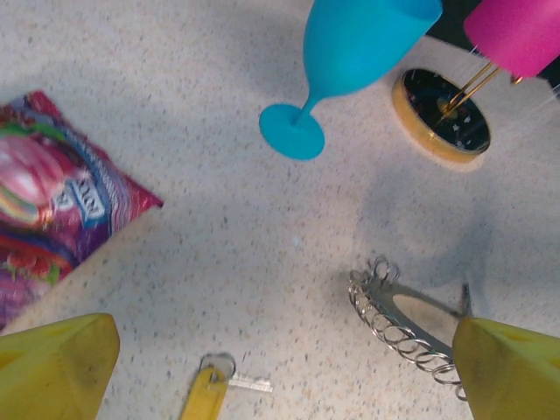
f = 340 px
- The gripper must shift which way to line up with the yellow-headed key at (209, 396), left or right?
- Left
